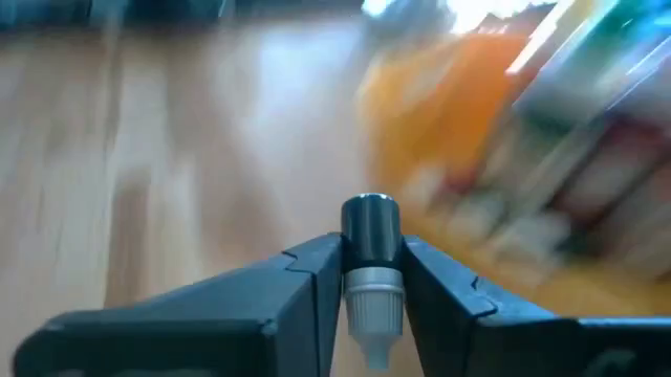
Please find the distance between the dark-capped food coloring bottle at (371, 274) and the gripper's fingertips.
22 mm
